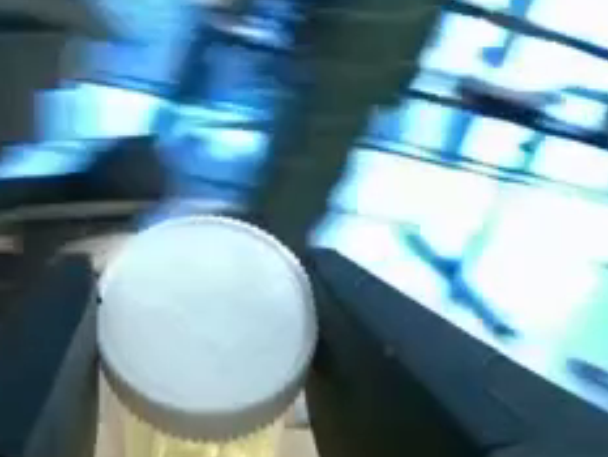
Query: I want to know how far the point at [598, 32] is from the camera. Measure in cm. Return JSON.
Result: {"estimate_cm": 403.7}
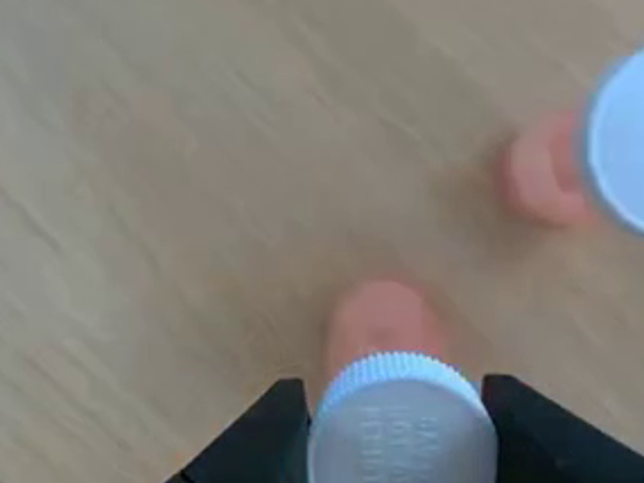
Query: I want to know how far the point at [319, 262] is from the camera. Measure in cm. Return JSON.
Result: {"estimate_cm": 15.6}
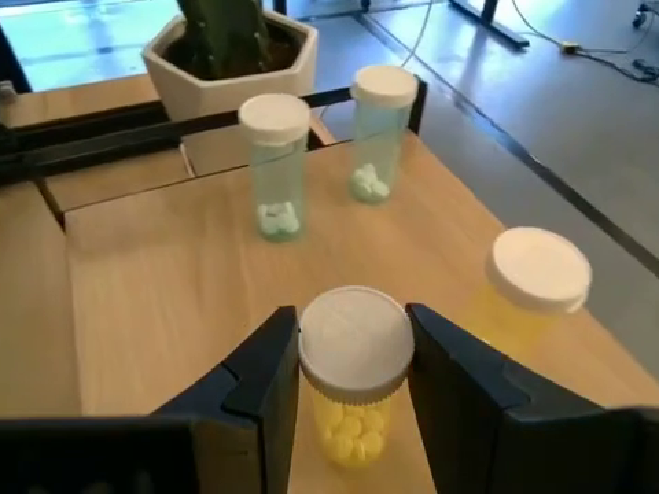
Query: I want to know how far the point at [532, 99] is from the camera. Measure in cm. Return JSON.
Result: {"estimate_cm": 221.2}
